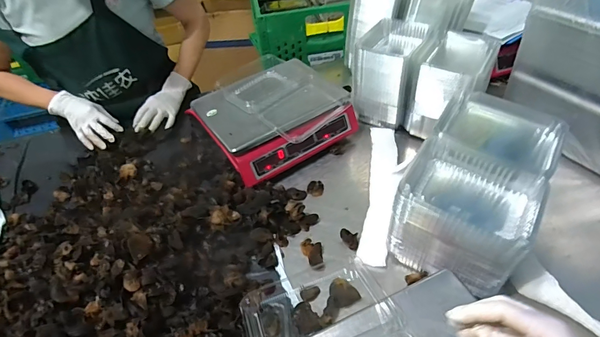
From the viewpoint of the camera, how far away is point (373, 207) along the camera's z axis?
695 mm

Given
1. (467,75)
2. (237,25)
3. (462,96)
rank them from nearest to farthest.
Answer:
(462,96)
(467,75)
(237,25)

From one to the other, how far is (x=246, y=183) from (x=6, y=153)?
65.6 centimetres

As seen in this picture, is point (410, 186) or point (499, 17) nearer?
point (410, 186)

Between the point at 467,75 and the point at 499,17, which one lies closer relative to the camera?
the point at 467,75

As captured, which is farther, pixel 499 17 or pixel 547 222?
pixel 499 17

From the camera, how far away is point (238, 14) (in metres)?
1.98

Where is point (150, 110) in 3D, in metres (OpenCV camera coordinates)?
(-0.372, -0.145, 0.916)

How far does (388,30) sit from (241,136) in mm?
465

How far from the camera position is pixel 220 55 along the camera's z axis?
1640mm

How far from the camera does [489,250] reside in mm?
471

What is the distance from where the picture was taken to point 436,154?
1.892 ft

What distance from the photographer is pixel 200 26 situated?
40.03 inches

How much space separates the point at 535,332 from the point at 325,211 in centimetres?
45.3

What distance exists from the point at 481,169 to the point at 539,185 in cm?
7.5

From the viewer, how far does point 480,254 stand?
48.7 cm

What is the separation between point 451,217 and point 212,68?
136.2cm

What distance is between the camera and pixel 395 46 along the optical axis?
0.91m

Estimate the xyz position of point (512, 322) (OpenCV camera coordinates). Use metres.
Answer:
(0.176, 0.127, 0.304)

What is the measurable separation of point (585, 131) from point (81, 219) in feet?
3.28

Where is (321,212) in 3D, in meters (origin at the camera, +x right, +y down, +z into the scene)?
(0.041, 0.087, 0.720)

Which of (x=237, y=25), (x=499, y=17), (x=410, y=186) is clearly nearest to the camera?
(x=410, y=186)

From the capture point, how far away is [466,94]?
25.09 inches
